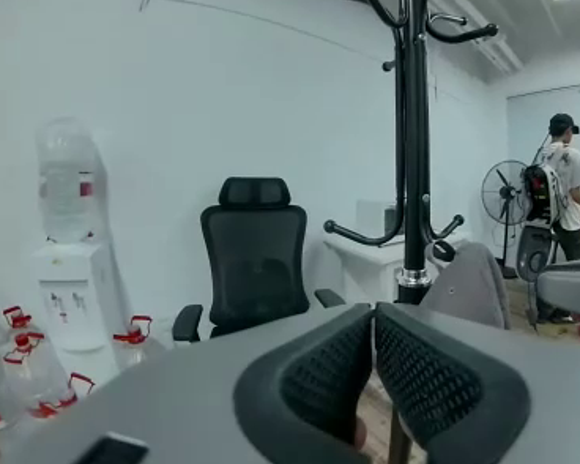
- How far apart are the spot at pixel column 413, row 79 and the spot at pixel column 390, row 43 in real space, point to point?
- About 212.3 cm, straight-line.
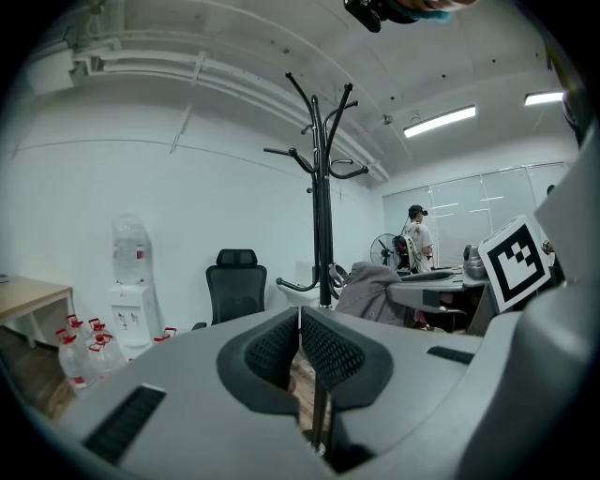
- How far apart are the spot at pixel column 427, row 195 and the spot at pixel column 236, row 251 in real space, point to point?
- About 380.8 cm, straight-line.
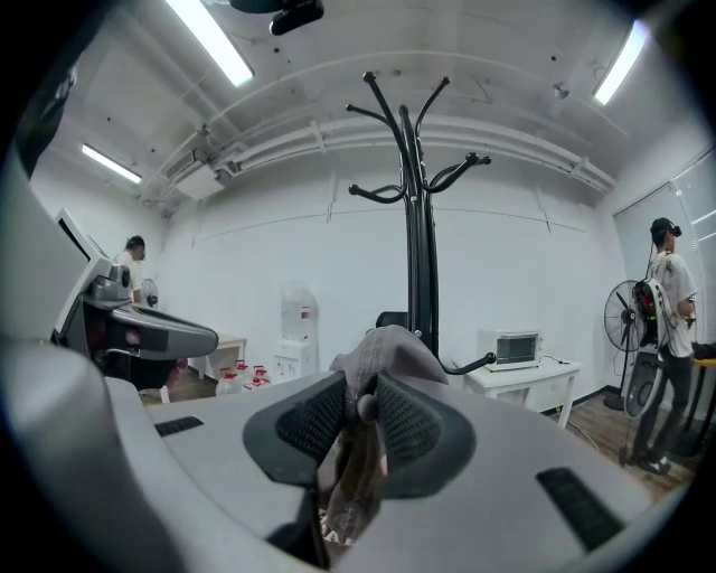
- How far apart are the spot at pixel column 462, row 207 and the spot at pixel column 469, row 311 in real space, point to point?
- About 109.0 cm, straight-line.
